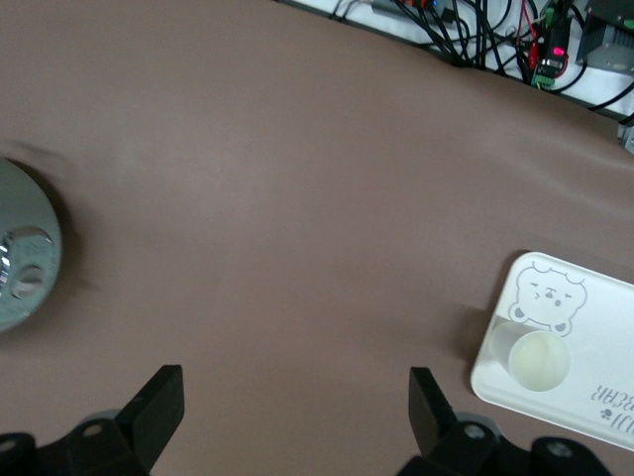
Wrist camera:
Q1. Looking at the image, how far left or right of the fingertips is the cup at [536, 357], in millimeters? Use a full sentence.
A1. The off-center distance of the cup at [536, 357] from the gripper centerline is 270 mm right.

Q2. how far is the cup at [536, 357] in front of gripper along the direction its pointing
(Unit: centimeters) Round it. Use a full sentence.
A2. The cup at [536, 357] lies ahead of the gripper tips, along the gripper axis, by 29 cm.

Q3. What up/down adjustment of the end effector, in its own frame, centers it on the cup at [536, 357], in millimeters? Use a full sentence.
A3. In the gripper's frame, the vertical correction needed to align with the cup at [536, 357] is 102 mm down.

